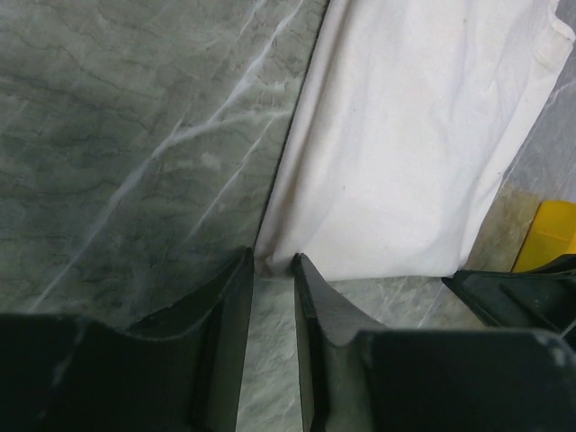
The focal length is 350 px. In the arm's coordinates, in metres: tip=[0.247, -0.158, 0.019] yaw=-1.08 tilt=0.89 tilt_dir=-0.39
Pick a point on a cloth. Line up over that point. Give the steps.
Cloth: at (425, 94)
Spot straight below the gripper: (270, 258)
Error right in the picture ≈ 0.098 m
Error up in the picture ≈ 0.067 m
Picture right, in the arm's axes = (cos(yaw), sin(yaw)) = (cos(-1.08), sin(-1.08)) = (0.471, -0.882)
Picture up, in the arm's axes = (-sin(yaw), cos(yaw)) = (0.882, 0.471)
Move = error right × picture right + error up × picture up = 0.098 × (0.471, -0.882) + 0.067 × (0.882, 0.471) = (0.105, -0.055) m
New position = tip + move = (0.247, -0.158) + (0.105, -0.055) = (0.352, -0.213) m
Distance to move = √(0.105² + (-0.055)²) = 0.119 m
Lined up already (within 0.02 m)? 0.119 ≥ 0.02, so no
